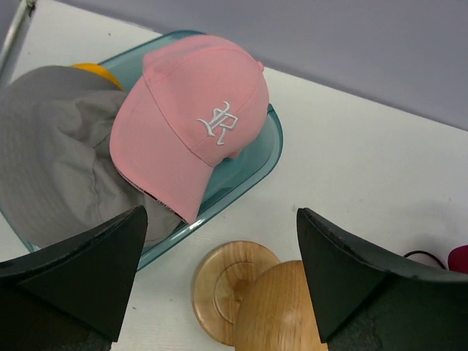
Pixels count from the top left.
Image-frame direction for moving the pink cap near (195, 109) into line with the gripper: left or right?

Right

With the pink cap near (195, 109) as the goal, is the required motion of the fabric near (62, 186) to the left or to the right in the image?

Right

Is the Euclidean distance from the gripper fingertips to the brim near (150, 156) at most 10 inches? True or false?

True

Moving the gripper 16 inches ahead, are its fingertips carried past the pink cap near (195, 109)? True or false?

True

